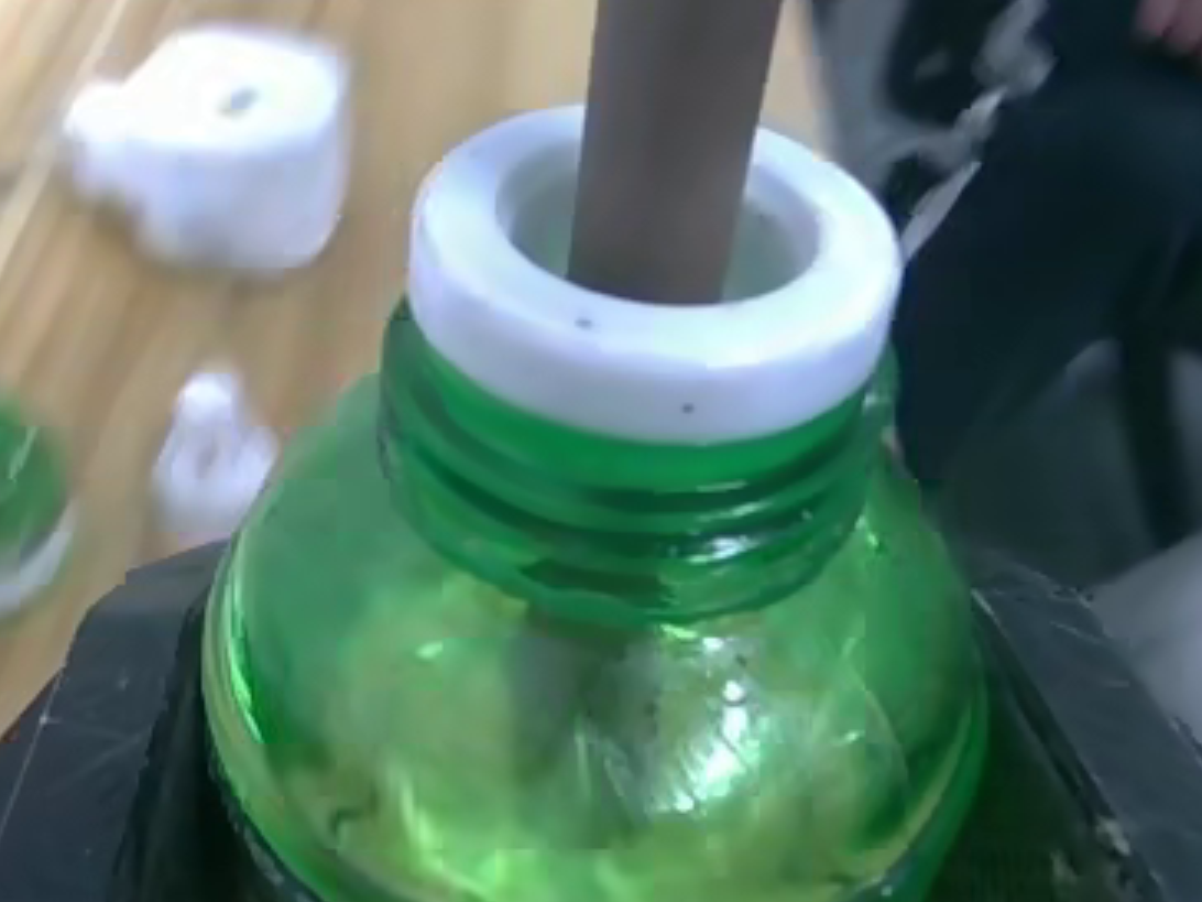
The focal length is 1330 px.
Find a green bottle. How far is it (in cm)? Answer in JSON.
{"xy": [599, 692], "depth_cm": 6.2}
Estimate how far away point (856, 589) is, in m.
0.066
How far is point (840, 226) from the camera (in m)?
0.062
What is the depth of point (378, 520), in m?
0.066
